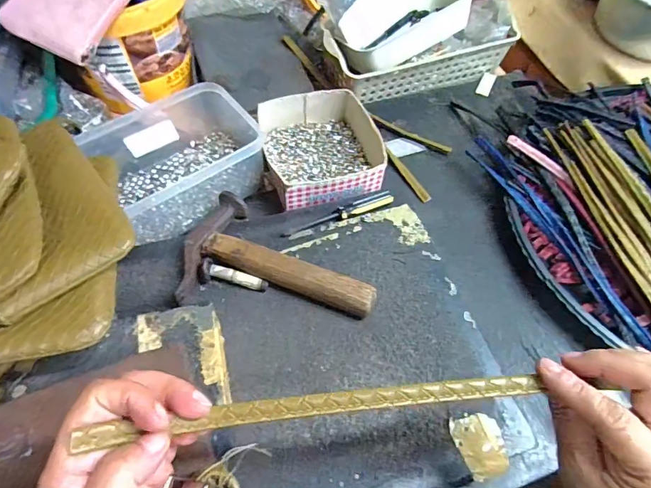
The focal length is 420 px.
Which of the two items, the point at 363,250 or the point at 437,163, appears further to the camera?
the point at 437,163

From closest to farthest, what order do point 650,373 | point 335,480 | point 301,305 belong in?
1. point 650,373
2. point 335,480
3. point 301,305

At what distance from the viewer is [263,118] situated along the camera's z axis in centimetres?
51.4

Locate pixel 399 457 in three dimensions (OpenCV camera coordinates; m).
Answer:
(0.063, 0.180, 0.357)

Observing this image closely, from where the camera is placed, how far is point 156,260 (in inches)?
17.37

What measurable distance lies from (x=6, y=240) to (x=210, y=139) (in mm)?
292

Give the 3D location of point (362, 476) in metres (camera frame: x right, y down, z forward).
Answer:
(0.030, 0.191, 0.346)

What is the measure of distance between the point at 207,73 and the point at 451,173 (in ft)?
1.221

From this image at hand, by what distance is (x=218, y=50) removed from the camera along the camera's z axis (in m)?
0.633

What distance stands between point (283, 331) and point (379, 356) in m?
0.096

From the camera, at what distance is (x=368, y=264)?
454mm

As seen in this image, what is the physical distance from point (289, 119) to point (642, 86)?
1.662 ft

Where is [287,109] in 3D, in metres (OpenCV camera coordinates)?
(-0.049, -0.171, 0.537)

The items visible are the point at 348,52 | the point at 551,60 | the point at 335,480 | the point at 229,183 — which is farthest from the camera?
the point at 551,60

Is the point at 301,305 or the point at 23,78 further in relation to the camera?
the point at 23,78

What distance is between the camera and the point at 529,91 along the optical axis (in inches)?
25.27

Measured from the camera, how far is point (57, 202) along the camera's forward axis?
355mm

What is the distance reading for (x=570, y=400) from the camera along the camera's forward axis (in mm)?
221

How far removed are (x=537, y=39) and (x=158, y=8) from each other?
2.123 ft

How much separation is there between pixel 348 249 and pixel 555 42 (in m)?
0.592

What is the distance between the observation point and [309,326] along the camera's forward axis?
0.415 meters

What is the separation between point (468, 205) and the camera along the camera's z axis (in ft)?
1.738

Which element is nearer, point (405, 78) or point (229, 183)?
point (229, 183)
